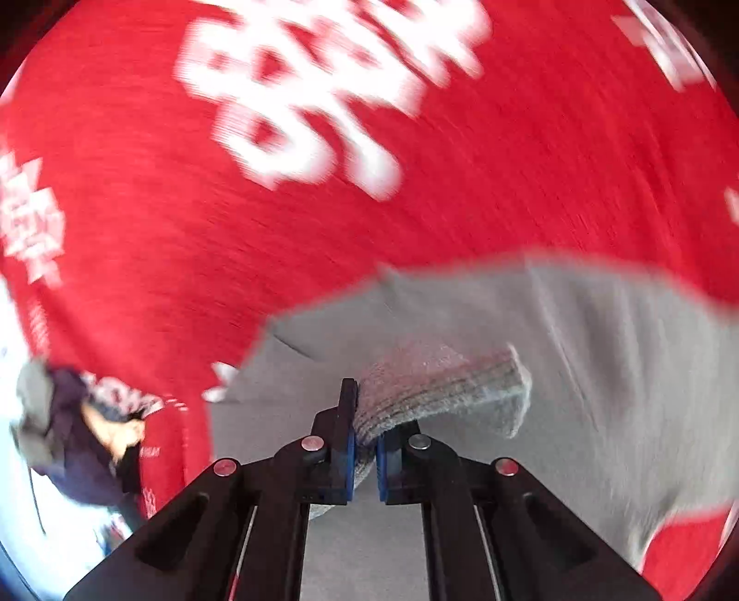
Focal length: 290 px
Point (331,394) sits 22 cm from the camera.
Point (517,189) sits 16 cm from the camera.
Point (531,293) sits 15 cm from the camera.
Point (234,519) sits 5 cm from the camera.
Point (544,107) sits 12 cm from the camera.
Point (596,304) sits 12 cm from the camera.
